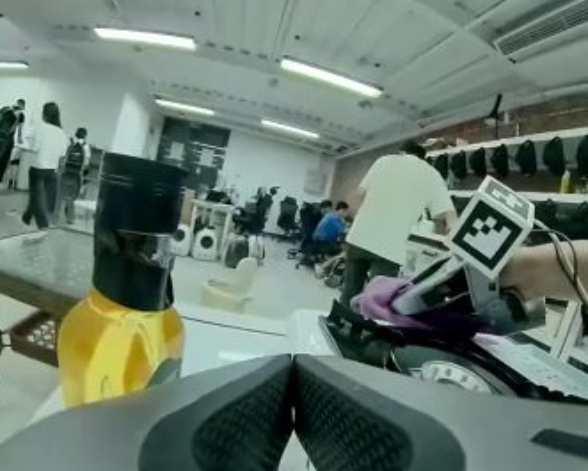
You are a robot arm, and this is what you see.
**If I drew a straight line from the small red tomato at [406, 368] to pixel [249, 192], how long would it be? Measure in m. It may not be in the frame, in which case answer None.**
None

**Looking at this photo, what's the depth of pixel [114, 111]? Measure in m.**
3.93 m

